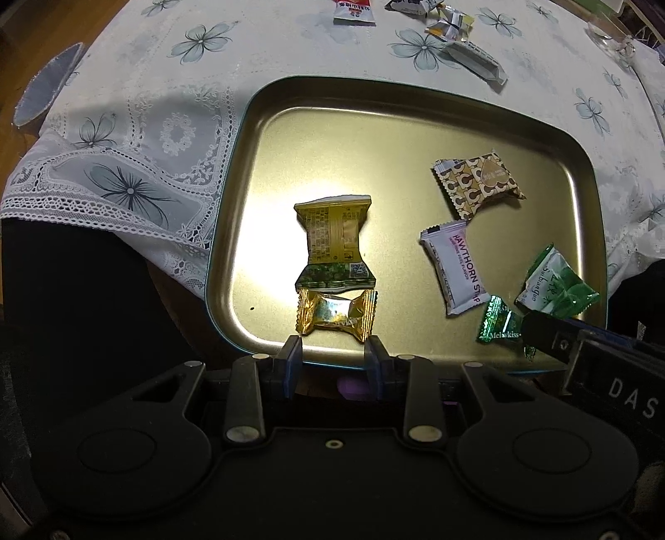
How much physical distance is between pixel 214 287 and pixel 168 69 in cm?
26.2

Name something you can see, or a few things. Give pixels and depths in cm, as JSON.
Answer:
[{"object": "large green packet", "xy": [555, 283], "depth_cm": 19.2}, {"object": "white hawthorn strip", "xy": [455, 266], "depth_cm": 20.4}, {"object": "brown patterned packet", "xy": [477, 182], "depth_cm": 21.0}, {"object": "gold metal tray", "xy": [353, 158], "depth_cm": 22.9}, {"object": "gold twist candy", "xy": [336, 312], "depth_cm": 19.5}, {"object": "yellow-green packet", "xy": [334, 245], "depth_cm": 19.2}]

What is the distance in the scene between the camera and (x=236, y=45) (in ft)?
0.842

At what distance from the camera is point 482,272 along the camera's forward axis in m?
0.218

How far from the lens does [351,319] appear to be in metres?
0.195

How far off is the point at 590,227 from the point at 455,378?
0.783 feet

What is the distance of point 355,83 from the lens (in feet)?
0.690

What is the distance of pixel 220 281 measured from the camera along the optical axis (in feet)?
0.650

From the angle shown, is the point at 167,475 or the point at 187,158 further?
the point at 187,158

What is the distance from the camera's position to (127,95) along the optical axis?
244 mm

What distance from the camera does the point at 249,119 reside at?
0.209 meters

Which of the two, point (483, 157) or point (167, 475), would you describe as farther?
point (483, 157)

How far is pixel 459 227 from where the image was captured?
0.697ft

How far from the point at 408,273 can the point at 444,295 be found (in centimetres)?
3.1

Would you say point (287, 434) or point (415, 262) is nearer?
point (287, 434)

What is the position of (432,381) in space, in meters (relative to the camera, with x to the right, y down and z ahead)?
(0.028, 0.032, 0.084)

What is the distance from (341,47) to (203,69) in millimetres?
145

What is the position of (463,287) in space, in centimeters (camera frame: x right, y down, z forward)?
(8.8, 1.1, 20.3)
